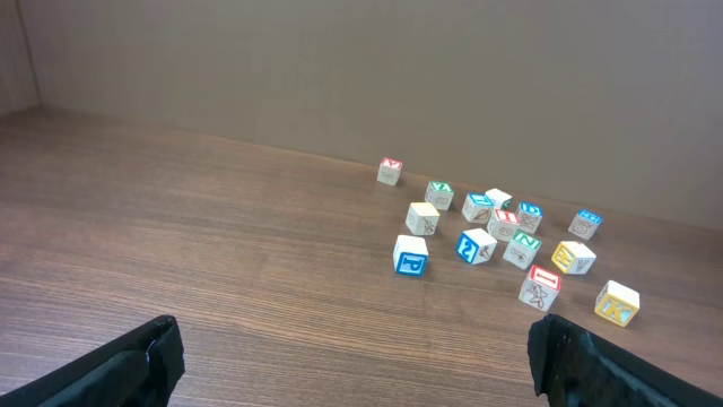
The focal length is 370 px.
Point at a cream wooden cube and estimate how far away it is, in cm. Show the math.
Location: (423, 215)
Edges: (407, 218), (437, 218)
Span in pixels = 437 - 407 = 30 px
Real span ~ 3.8 cm
Distance = focal length * real span / span in pixels = 370 * 3.8 / 30 = 46.9 cm
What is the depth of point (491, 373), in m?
0.301
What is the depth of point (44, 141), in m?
0.502
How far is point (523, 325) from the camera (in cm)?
35.7
